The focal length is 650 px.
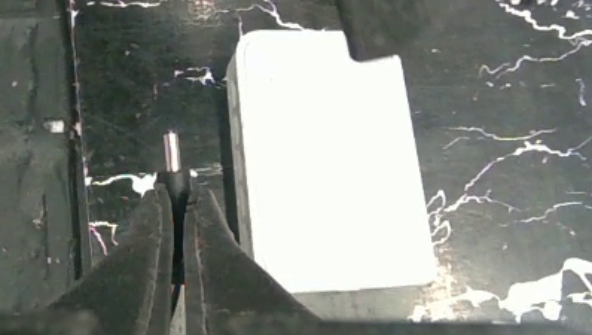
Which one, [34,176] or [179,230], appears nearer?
[179,230]

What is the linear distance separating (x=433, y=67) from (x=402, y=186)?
73mm

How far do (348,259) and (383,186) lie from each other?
0.032 m

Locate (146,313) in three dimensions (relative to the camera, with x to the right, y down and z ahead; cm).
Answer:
(-1.8, 1.8, 7.8)

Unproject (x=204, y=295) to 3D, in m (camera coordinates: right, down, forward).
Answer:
(-0.012, 0.017, 0.084)

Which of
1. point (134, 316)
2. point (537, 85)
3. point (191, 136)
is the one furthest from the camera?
point (537, 85)

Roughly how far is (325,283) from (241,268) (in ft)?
0.489

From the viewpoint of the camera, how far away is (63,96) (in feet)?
0.843

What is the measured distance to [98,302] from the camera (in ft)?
0.262

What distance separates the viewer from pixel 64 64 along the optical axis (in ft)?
0.854

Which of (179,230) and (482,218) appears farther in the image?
(482,218)

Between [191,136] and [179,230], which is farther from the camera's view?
[191,136]

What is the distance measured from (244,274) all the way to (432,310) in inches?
7.74

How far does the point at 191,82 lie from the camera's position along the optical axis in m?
0.271

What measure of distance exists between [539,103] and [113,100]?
0.639 ft

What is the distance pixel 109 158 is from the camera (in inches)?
9.96

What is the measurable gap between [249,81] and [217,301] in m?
0.177

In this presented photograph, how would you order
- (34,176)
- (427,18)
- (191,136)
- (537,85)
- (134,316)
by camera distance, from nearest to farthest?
1. (134,316)
2. (427,18)
3. (34,176)
4. (191,136)
5. (537,85)

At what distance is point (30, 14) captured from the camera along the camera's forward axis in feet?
0.856

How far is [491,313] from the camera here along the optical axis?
284 millimetres

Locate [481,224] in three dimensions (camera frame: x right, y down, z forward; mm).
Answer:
(77, 23, 293)

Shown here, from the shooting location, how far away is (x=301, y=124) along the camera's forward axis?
0.835ft

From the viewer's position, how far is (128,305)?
0.263ft
